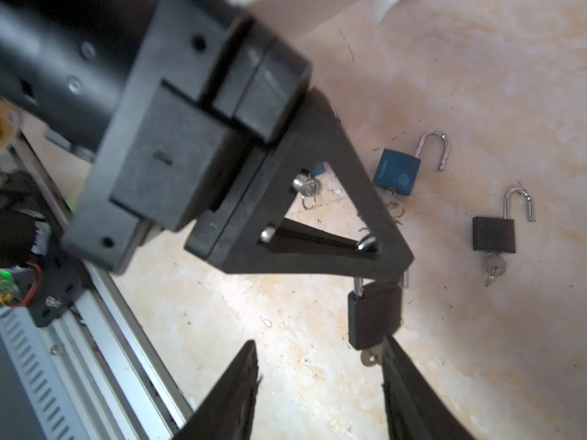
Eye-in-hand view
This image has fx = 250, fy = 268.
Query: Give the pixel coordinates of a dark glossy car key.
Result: not visible
Query: Is there an open blue padlock in this image? Return a boolean.
Result: true
Query: Where in the image can you see an open black padlock?
Result: (493, 234)
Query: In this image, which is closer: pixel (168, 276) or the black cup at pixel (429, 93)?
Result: not in this picture
Query: Find the depth of pixel (400, 117). In centimeters, please.
Result: 25.0 cm
Query: From the camera, how far is the silver key at pixel (369, 358) in centimeters?
Result: 7.9 cm
